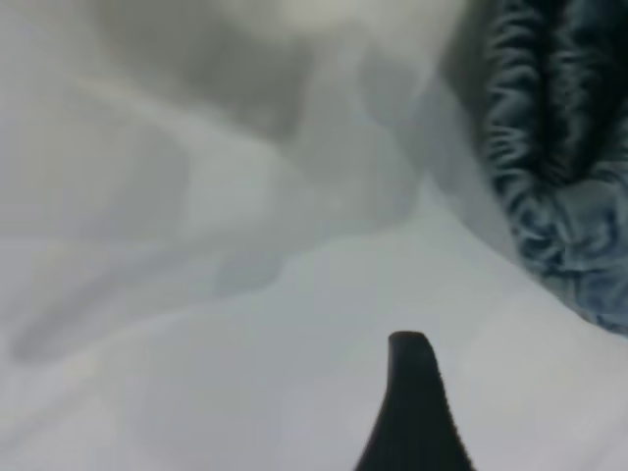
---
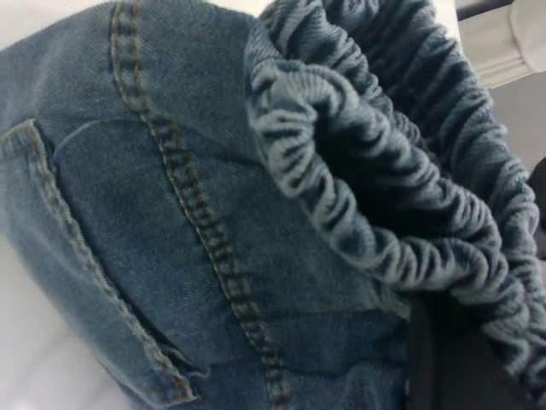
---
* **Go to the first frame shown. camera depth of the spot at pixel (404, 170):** 176 millimeters
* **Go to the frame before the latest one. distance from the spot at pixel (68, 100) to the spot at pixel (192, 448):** 110 millimeters
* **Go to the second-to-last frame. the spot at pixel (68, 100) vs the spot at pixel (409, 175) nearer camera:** The spot at pixel (68, 100)
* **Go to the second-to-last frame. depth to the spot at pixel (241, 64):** 138 millimeters
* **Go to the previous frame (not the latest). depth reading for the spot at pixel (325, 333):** 188 millimeters
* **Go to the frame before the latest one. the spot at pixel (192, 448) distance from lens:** 183 millimeters
